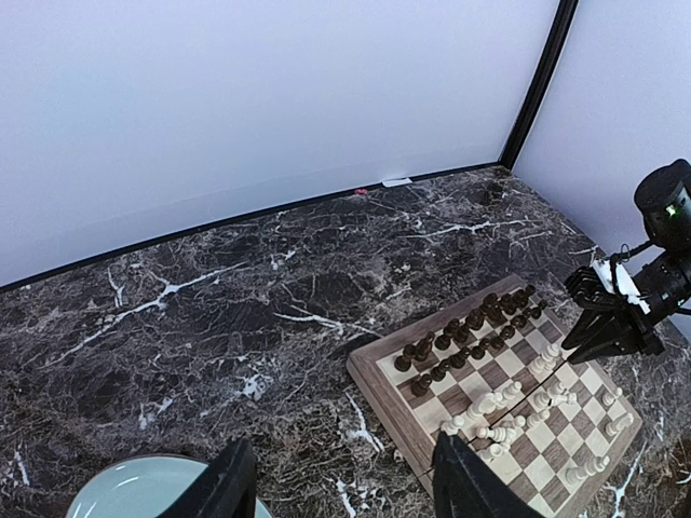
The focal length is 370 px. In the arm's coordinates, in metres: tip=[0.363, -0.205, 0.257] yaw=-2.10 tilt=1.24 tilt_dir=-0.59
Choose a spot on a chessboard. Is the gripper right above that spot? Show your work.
Chessboard: at (572, 436)
Going straight down, the gripper lands: below the image
Error right in the image ≈ 0.294 m
Error up in the image ≈ 0.066 m
Image right, in the arm's axes = (cos(yaw), sin(yaw)) = (cos(-2.10), sin(-2.10)) = (-0.505, -0.863)
Image up, in the arm's axes = (-sin(yaw), cos(yaw)) = (0.863, -0.505)
Move = error right × image right + error up × image up = 0.294 × (-0.505, -0.863) + 0.066 × (0.863, -0.505) = (-0.092, -0.287) m
Goal = tip + move = (0.363, -0.205) + (-0.092, -0.287) = (0.271, -0.492) m
Length of the move = √((-0.092)² + (-0.287)²) = 0.301 m
Lined up (within 0.02 m)? 0.301 ≥ 0.02, so no
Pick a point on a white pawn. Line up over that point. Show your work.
White pawn: at (596, 464)
Going straight down, the gripper lands: below the image
Error right in the image ≈ 0.279 m
Error up in the image ≈ 0.021 m
Image right, in the arm's axes = (cos(yaw), sin(yaw)) = (cos(-2.10), sin(-2.10)) = (-0.505, -0.863)
Image up, in the arm's axes = (-sin(yaw), cos(yaw)) = (0.863, -0.505)
Move = error right × image right + error up × image up = 0.279 × (-0.505, -0.863) + 0.021 × (0.863, -0.505) = (-0.123, -0.251) m
Goal = tip + move = (0.363, -0.205) + (-0.123, -0.251) = (0.240, -0.456) m
Length of the move = √((-0.123)² + (-0.251)²) = 0.280 m
Lined up already (within 0.02 m)? 0.280 ≥ 0.02, so no
